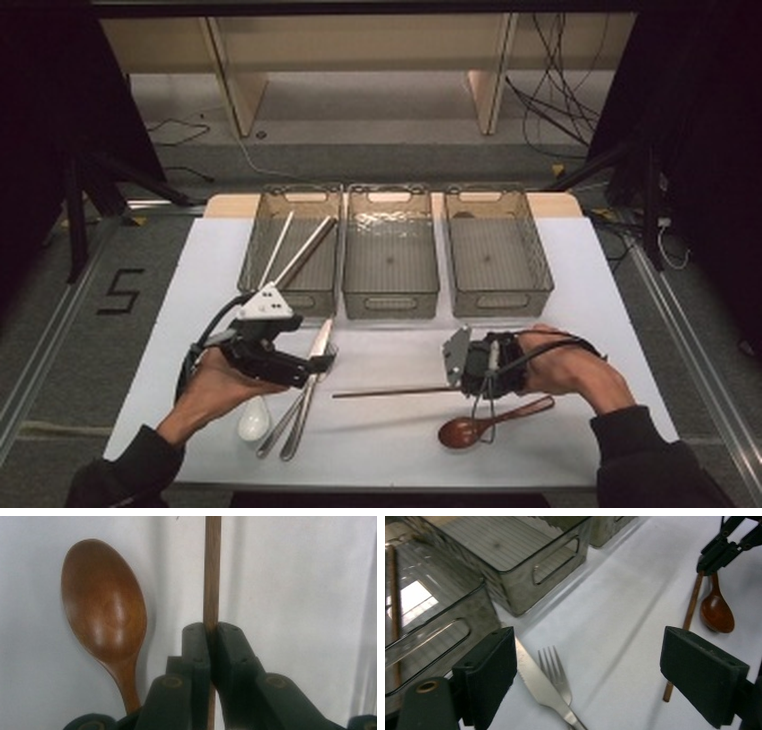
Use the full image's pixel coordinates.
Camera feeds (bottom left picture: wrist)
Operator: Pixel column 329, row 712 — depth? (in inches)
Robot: 6.9
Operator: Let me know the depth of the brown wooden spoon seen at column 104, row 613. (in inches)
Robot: 4.9
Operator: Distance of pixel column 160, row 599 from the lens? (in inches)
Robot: 5.8
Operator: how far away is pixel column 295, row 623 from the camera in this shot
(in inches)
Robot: 6.5
